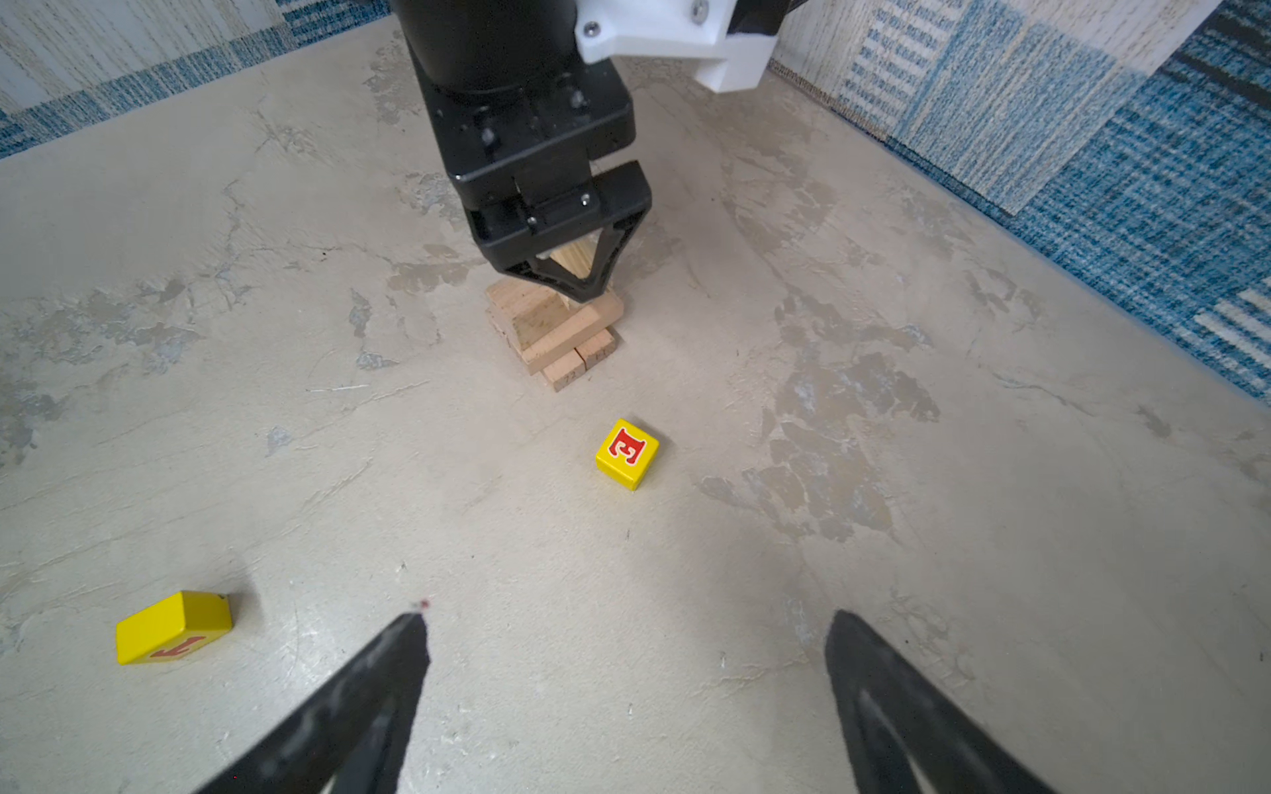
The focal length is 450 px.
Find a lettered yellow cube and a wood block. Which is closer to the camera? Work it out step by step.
Lettered yellow cube: pixel (187, 618), depth ≈ 21.4 cm
Wood block: pixel (566, 368), depth ≈ 29.2 cm
Compare the depths: 21.4 < 29.2
Closer: lettered yellow cube
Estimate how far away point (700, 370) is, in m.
0.311
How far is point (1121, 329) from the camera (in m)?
0.338
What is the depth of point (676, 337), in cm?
32.2
